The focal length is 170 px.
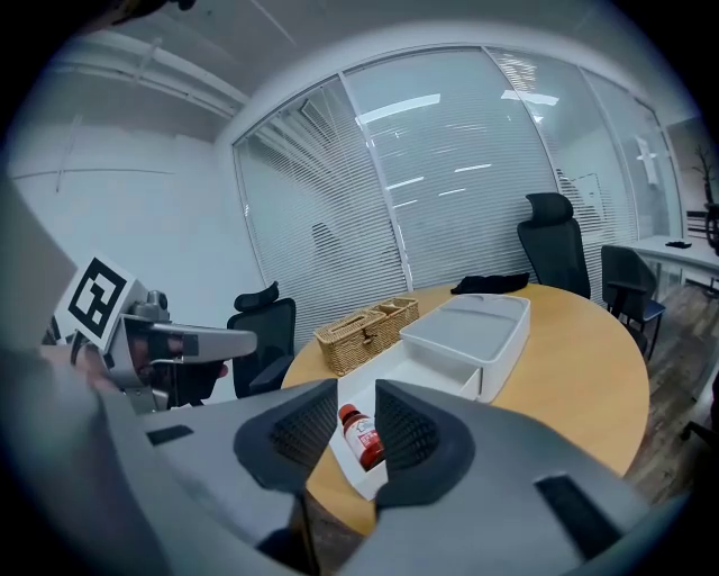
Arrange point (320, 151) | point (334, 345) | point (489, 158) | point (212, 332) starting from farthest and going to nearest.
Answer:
point (320, 151) > point (489, 158) > point (334, 345) > point (212, 332)

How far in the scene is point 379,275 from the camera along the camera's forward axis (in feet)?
3.217

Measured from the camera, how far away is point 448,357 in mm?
241

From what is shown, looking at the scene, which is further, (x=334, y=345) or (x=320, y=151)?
(x=320, y=151)

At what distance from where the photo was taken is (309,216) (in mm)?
1000

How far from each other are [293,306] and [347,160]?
913 mm

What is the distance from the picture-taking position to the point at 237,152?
3.281 ft

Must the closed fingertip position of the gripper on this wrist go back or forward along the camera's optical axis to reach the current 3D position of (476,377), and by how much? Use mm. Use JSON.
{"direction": "forward", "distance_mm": 82}

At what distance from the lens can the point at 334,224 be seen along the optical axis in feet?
3.193

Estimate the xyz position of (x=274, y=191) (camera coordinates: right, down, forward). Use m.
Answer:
(-0.597, -0.707, 1.018)

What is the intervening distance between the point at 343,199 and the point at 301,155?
1.467 feet

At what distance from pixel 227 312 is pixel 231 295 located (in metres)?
0.124

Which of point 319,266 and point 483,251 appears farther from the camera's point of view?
point 319,266

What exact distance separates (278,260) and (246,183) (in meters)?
0.700

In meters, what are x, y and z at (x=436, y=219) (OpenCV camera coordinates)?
(0.402, -0.383, 0.813)

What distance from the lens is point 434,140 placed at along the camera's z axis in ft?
2.264

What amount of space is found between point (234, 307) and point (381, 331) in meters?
1.116

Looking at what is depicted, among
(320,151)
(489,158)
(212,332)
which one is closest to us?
(212,332)

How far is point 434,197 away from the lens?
78.4 cm

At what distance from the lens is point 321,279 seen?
1.091 meters

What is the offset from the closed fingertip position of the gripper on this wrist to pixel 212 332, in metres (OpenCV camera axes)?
(-0.126, -0.017, 0.017)

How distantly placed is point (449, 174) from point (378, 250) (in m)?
0.569

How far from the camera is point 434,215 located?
0.809 meters

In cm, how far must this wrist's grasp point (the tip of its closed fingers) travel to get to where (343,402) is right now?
22.7

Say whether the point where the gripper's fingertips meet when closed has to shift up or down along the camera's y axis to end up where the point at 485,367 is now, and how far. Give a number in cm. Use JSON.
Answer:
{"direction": "down", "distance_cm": 4.6}

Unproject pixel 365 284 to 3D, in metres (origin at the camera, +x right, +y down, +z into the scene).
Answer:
(0.034, -0.052, 1.018)

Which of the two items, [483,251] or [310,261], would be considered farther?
[310,261]
